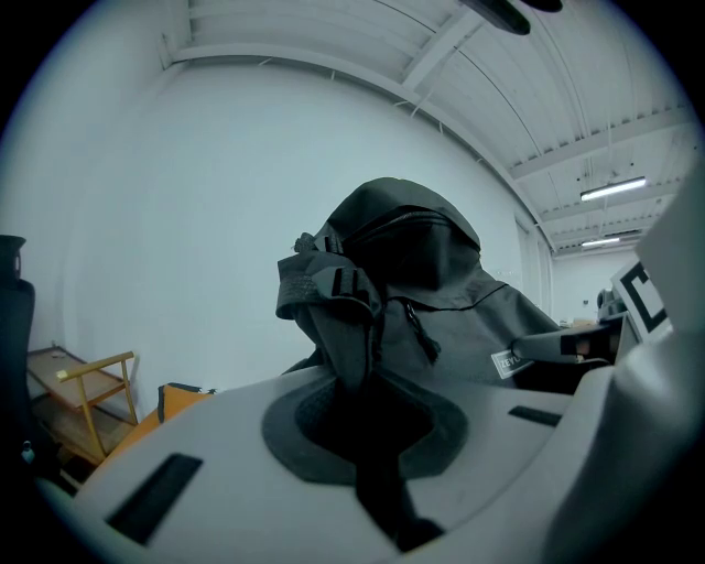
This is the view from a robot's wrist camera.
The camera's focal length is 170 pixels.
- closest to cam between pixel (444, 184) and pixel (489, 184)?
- pixel (444, 184)
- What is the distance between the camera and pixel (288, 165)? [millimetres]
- around 671 millimetres
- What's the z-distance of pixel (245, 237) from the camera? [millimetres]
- around 590 millimetres
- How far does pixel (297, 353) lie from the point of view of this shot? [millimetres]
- around 636 millimetres
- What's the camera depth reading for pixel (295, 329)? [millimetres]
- around 644 millimetres
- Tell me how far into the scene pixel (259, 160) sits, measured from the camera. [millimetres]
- around 618 millimetres
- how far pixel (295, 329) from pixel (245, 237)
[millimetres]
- around 431 millimetres
